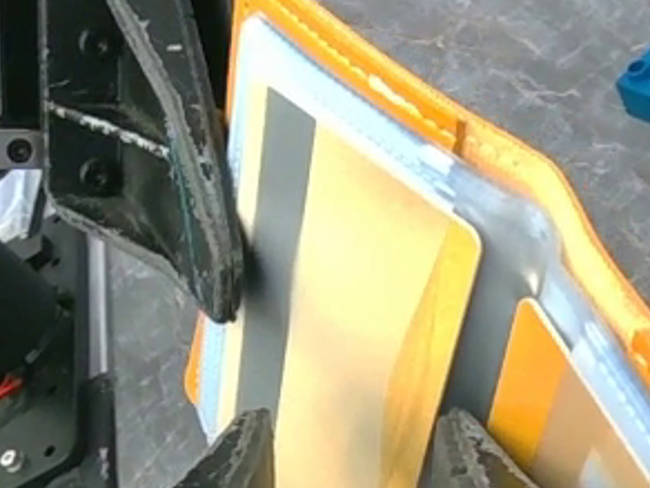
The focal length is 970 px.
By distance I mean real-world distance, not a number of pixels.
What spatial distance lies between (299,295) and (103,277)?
1.311 feet

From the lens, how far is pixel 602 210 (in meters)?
0.39

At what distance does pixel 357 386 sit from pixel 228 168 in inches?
1.91

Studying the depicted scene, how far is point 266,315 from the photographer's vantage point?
0.560 ft

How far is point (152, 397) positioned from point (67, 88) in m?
0.26

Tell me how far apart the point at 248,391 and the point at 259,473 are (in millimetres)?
65

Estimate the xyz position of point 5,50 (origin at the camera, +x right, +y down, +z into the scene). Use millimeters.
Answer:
(-74, -44, 229)

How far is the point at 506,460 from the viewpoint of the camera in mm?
117

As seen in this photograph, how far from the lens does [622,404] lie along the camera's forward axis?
112mm

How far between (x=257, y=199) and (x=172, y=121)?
2.6cm

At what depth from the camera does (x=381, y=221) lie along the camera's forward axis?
138 mm

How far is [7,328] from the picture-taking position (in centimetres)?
48.7

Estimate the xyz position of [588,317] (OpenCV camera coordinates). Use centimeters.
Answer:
(3.2, 0.9, 11.5)

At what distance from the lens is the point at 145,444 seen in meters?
0.44

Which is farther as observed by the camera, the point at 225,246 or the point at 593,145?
the point at 593,145

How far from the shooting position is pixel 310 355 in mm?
161

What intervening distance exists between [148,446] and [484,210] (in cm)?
34.2

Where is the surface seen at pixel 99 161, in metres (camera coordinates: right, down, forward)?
(-0.051, -0.018, 0.221)

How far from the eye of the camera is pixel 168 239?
19.5cm
